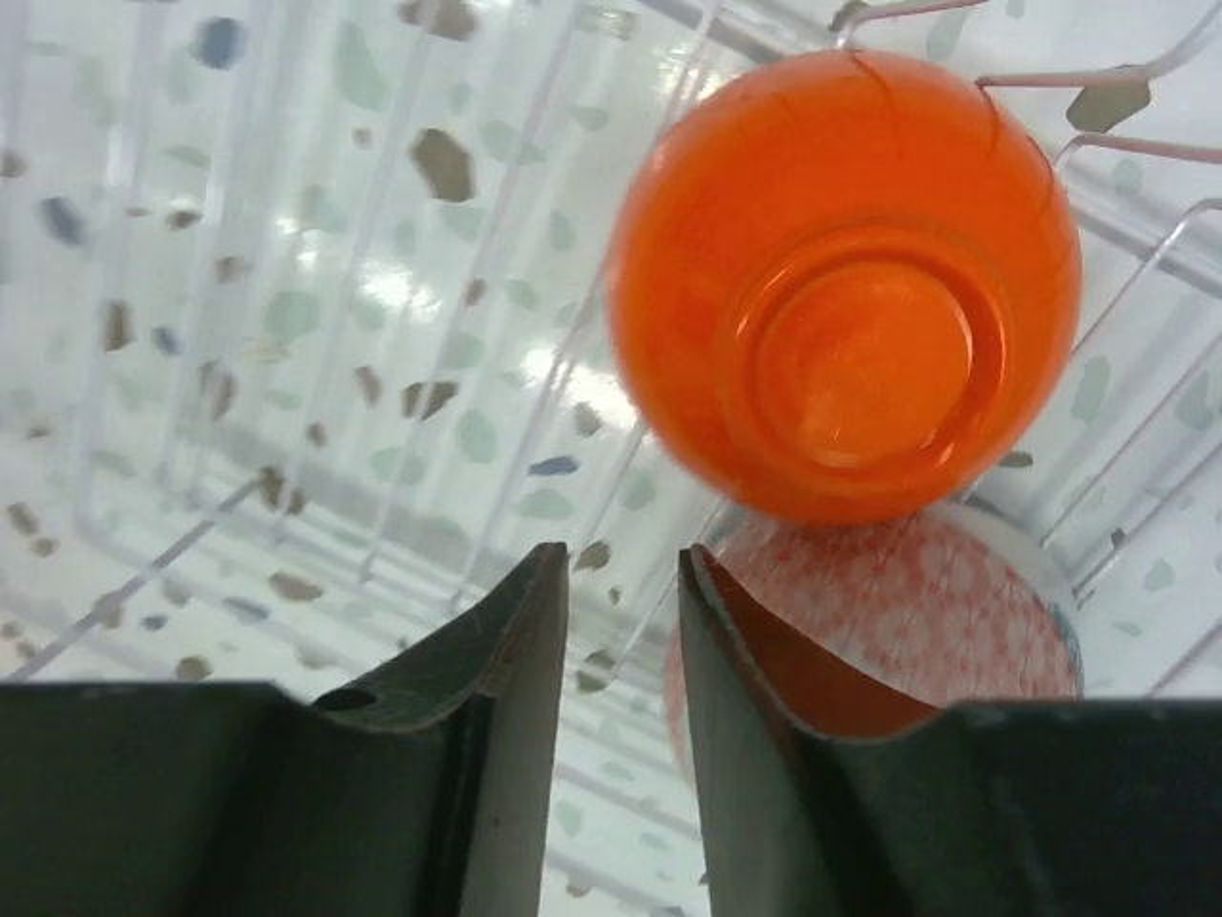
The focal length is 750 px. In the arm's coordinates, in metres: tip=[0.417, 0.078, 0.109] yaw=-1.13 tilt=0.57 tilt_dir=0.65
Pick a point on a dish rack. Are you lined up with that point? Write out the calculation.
Dish rack: pixel (308, 371)
Spot straight below the gripper: (660, 436)
Gap right in the picture ≈ -0.116 m
Gap up in the picture ≈ 0.017 m
Picture right, in the arm's axes = (cos(yaw), sin(yaw)) = (cos(-1.13), sin(-1.13)) = (0.427, -0.904)
Picture up, in the arm's axes = (-sin(yaw), cos(yaw)) = (0.904, 0.427)
Move = gap right × picture right + gap up × picture up = -0.116 × (0.427, -0.904) + 0.017 × (0.904, 0.427) = (-0.034, 0.112) m
New position = tip + move = (0.417, 0.078) + (-0.034, 0.112) = (0.383, 0.190) m
Distance to move = √((-0.034)² + 0.112²) = 0.117 m
Lined up (within 0.02 m)? 0.117 ≥ 0.02, so no
